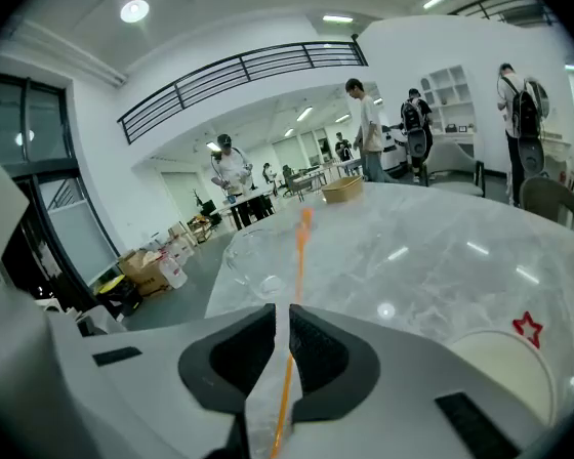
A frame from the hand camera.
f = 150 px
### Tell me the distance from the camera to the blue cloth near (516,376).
Not in view

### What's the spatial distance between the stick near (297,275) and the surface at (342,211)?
11.0 inches

